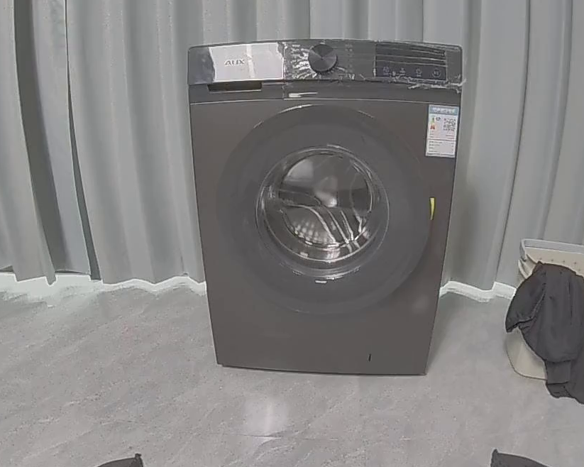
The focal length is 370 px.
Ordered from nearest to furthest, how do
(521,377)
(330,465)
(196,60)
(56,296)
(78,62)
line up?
(330,465) < (196,60) < (521,377) < (78,62) < (56,296)

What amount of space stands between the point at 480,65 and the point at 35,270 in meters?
2.09

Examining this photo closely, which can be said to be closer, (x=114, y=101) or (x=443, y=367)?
(x=443, y=367)

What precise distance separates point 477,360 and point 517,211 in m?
0.70

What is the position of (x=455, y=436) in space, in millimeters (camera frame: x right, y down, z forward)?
(384, 470, 738)

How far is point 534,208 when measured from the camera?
1.31m

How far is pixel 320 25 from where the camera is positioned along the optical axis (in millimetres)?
1236

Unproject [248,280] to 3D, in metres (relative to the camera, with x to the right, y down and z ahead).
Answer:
(-0.107, 0.113, 0.887)

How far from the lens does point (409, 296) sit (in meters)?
0.87

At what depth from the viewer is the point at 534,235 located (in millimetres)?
1330

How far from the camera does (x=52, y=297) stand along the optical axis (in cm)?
150.1

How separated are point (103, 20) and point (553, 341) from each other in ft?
6.08

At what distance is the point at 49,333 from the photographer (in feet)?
3.94

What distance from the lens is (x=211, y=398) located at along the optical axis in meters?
0.90

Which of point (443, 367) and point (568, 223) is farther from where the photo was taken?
point (568, 223)

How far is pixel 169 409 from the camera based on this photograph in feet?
2.82

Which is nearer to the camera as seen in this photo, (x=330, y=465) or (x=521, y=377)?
(x=330, y=465)

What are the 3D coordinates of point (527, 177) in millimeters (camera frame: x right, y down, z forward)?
(933, -245, 1314)

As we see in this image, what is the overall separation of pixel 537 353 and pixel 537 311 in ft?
0.37

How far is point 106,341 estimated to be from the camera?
3.846 ft

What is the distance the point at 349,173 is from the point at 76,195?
1274 millimetres

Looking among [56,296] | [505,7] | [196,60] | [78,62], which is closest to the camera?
[196,60]

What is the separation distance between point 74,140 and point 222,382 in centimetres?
118.1
